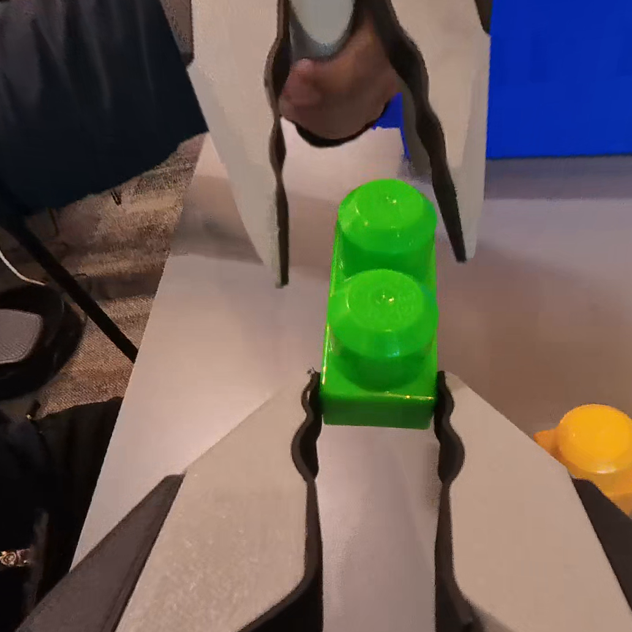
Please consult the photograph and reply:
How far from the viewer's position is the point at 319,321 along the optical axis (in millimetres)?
299

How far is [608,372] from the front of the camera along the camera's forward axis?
0.735 feet

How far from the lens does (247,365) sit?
29.1 centimetres

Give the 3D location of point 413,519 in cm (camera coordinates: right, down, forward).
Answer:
(4.4, 9.1, 20.2)

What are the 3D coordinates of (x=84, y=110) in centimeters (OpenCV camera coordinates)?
(-12.1, -10.3, 31.9)

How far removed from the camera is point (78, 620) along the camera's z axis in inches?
2.54

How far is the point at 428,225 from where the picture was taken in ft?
0.453

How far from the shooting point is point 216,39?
0.165 metres

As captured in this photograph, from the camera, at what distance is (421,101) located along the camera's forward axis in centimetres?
16.5

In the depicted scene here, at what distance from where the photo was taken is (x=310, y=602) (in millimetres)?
65

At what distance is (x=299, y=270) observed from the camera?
334 mm
